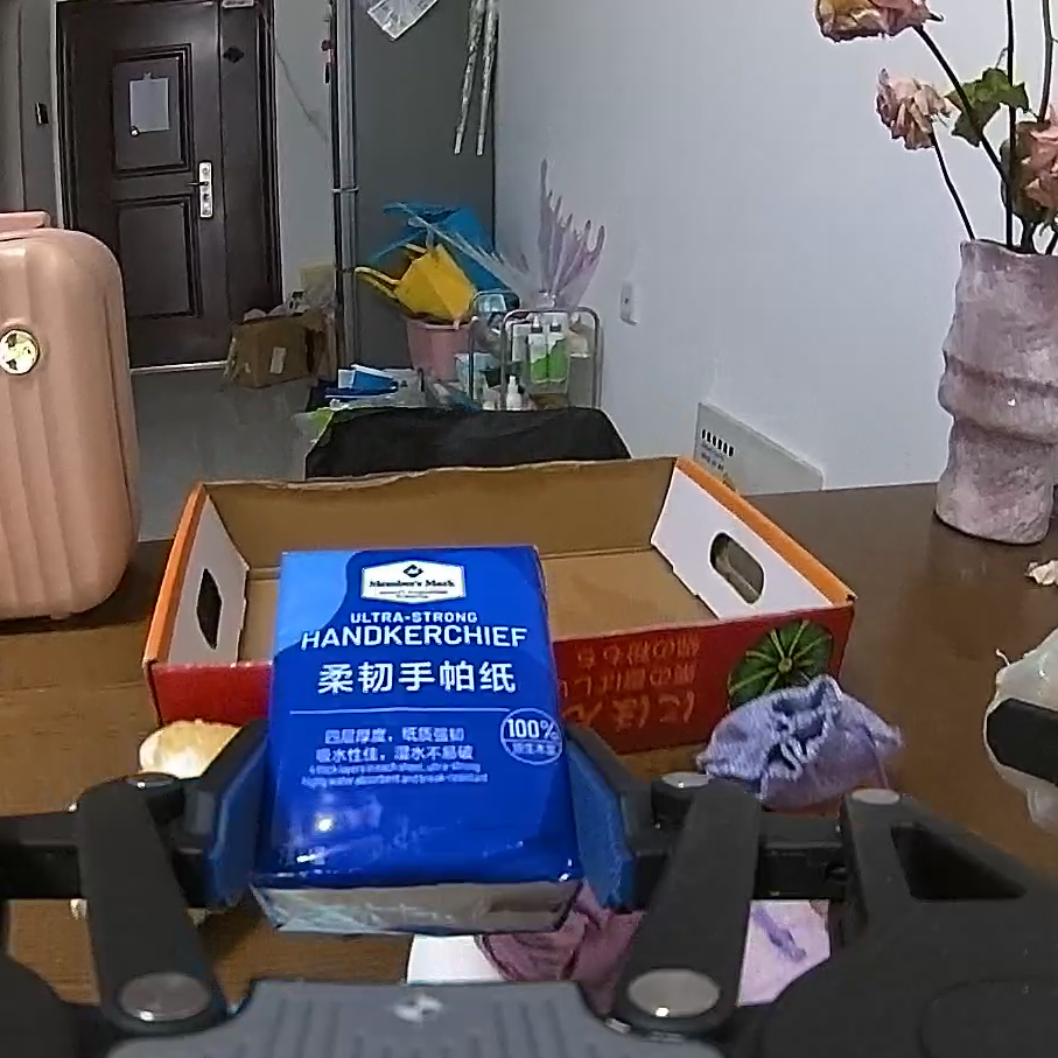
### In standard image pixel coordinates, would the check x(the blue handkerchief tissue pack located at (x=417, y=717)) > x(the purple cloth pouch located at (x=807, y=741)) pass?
no

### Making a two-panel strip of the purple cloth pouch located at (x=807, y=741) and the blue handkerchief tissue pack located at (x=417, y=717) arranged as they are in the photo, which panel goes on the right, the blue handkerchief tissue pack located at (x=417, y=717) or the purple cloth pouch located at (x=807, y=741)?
the purple cloth pouch

